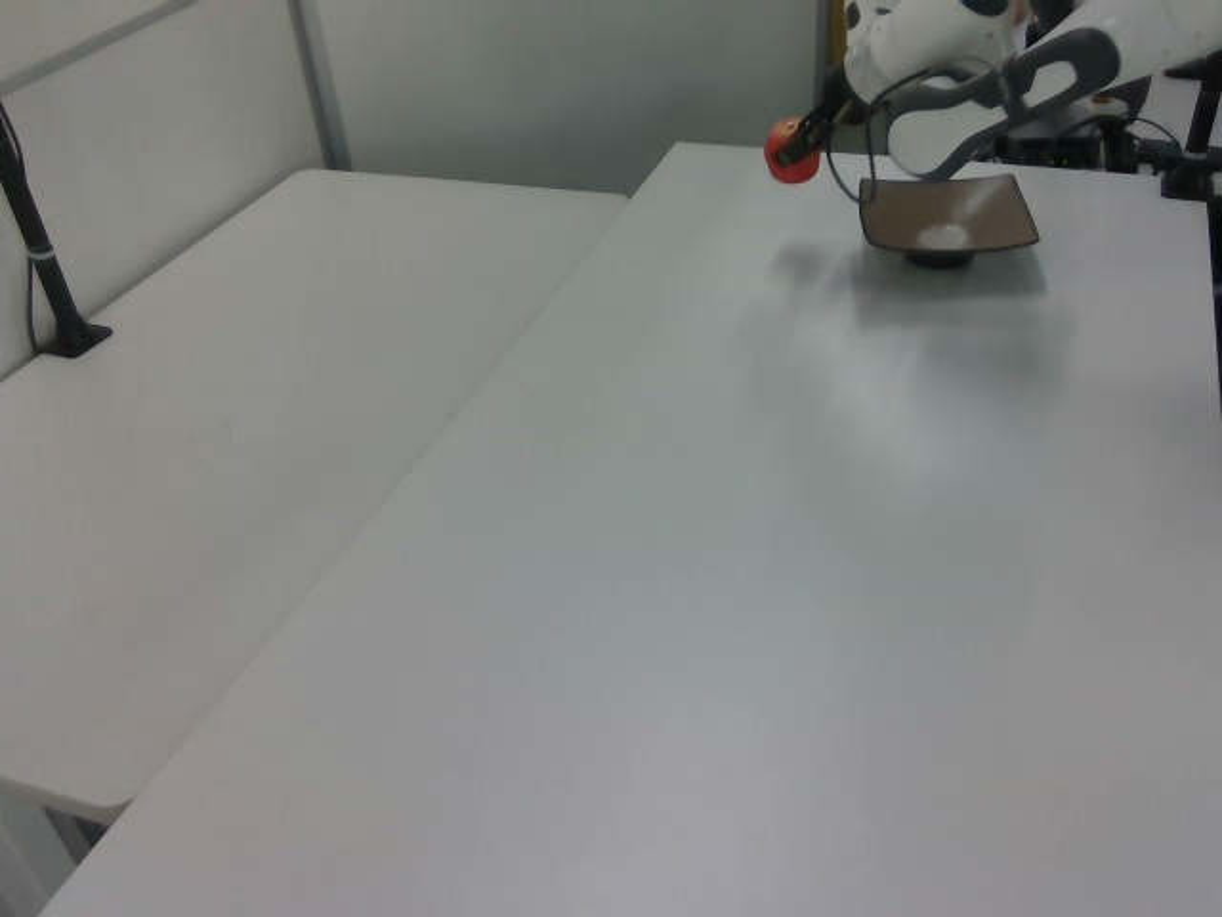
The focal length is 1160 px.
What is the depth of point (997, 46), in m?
1.20
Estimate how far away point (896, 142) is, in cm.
120.8
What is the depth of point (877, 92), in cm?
129.9
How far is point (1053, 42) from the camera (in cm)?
107.1
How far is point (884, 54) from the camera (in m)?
1.26
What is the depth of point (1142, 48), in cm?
103.9
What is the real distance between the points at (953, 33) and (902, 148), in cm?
12.4
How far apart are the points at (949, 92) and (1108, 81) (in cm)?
15.7
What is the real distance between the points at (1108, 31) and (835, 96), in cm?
36.2
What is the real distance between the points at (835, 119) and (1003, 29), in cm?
22.7
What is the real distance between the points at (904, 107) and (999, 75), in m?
0.11
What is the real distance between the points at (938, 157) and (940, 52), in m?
0.12
